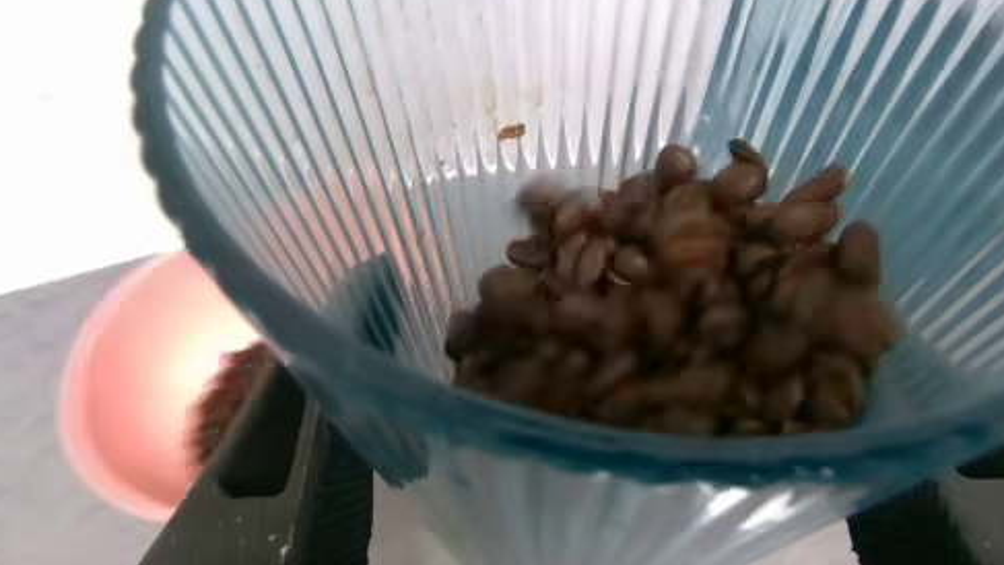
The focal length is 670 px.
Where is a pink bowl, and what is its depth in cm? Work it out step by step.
Pixel: (126, 380)
Edges: (75, 343), (195, 402)
Apparent size = √((195 - 75)² + (402 - 343)²) = 134 px
Actual size ≈ 6.3 cm
Distance = focal length × actual size / apparent size = 670 × 6.3 / 134 = 31.5 cm
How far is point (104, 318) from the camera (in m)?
0.319
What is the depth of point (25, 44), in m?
0.309
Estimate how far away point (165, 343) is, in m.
0.344
